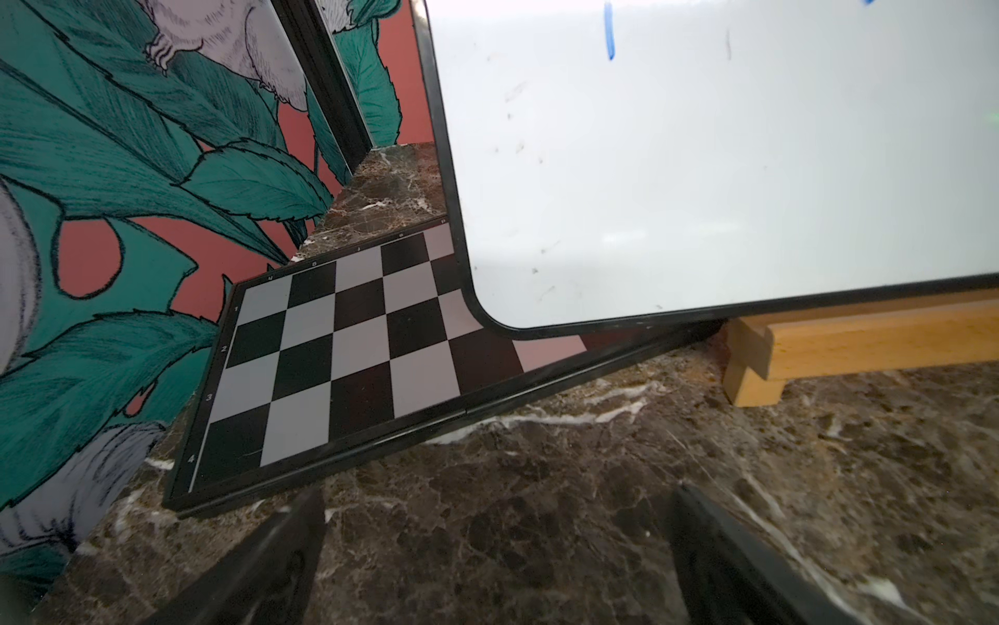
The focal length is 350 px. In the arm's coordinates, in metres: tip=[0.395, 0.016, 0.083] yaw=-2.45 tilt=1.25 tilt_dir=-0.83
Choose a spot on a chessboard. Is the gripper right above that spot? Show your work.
Chessboard: at (355, 346)
Where the gripper would land: (518, 558)
Offset right in the picture: about -0.081 m
Offset up in the picture: about 0.088 m
Picture right, in the arm's axes = (cos(yaw), sin(yaw)) = (cos(-2.45), sin(-2.45)) = (-0.770, -0.638)
Picture up, in the arm's axes = (-sin(yaw), cos(yaw)) = (0.638, -0.770)
Move = offset right * picture right + offset up * picture up = -0.081 * (-0.770, -0.638) + 0.088 * (0.638, -0.770) = (0.119, -0.016) m
New position = tip + move = (0.395, 0.016) + (0.119, -0.016) = (0.514, 0.000) m
Distance to move = sqrt(0.119^2 + (-0.016)^2) = 0.120 m
Lined up (within 0.02 m)? 0.120 >= 0.02, so no
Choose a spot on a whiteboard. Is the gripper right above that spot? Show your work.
Whiteboard: at (695, 159)
Where the gripper would land: (518, 558)
Offset right in the picture: about 0.078 m
Offset up in the picture: about 0.087 m
Picture right, in the arm's axes = (cos(yaw), sin(yaw)) = (cos(-2.45), sin(-2.45)) = (-0.770, -0.638)
Picture up, in the arm's axes = (-sin(yaw), cos(yaw)) = (0.638, -0.770)
Move = offset right * picture right + offset up * picture up = 0.078 * (-0.770, -0.638) + 0.087 * (0.638, -0.770) = (-0.005, -0.117) m
New position = tip + move = (0.395, 0.016) + (-0.005, -0.117) = (0.390, -0.101) m
Distance to move = sqrt((-0.005)^2 + (-0.117)^2) = 0.117 m
Lined up (within 0.02 m)? 0.117 >= 0.02, so no
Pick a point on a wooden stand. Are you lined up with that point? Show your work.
Wooden stand: at (799, 346)
Where the gripper would land: (518, 558)
Offset right in the picture: about 0.106 m
Offset up in the picture: about 0.043 m
Picture right, in the arm's axes = (cos(yaw), sin(yaw)) = (cos(-2.45), sin(-2.45)) = (-0.770, -0.638)
Picture up, in the arm's axes = (-sin(yaw), cos(yaw)) = (0.638, -0.770)
Move = offset right * picture right + offset up * picture up = 0.106 * (-0.770, -0.638) + 0.043 * (0.638, -0.770) = (-0.054, -0.101) m
New position = tip + move = (0.395, 0.016) + (-0.054, -0.101) = (0.341, -0.085) m
Distance to move = sqrt((-0.054)^2 + (-0.101)^2) = 0.115 m
Lined up (within 0.02 m)? 0.115 >= 0.02, so no
